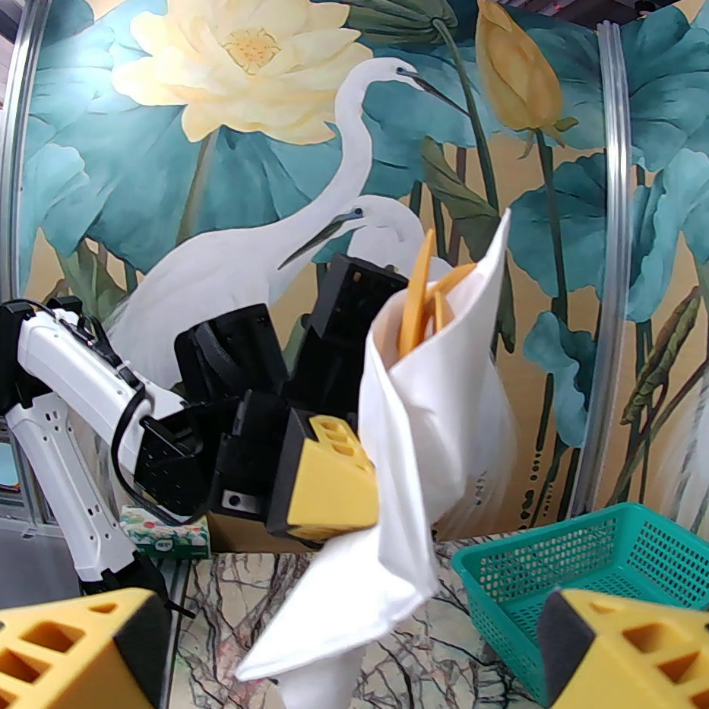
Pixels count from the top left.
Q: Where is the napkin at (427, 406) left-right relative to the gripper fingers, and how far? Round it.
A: Right: 2 cm
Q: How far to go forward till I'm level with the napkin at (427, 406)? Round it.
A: Approximately 8 cm
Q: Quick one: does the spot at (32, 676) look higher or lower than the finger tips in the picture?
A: Lower
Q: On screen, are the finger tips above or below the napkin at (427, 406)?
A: Below
